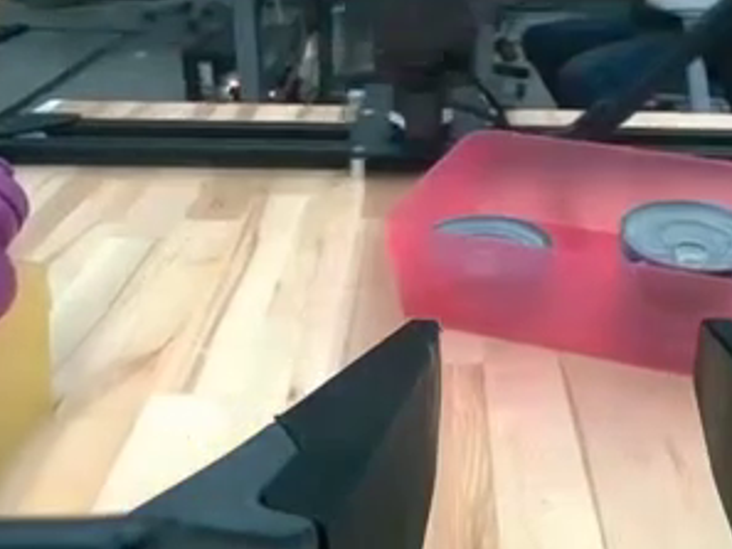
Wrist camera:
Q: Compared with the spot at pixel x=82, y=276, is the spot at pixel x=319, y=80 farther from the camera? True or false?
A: true
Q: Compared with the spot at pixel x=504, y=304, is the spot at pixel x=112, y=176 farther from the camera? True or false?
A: true
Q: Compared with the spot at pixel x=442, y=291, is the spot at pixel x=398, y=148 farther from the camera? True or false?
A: true
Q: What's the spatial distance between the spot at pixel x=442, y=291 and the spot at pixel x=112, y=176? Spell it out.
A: thirty-seven centimetres
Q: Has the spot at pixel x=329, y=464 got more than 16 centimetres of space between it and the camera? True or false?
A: false
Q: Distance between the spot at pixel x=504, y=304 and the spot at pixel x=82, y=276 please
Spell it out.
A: twenty-eight centimetres
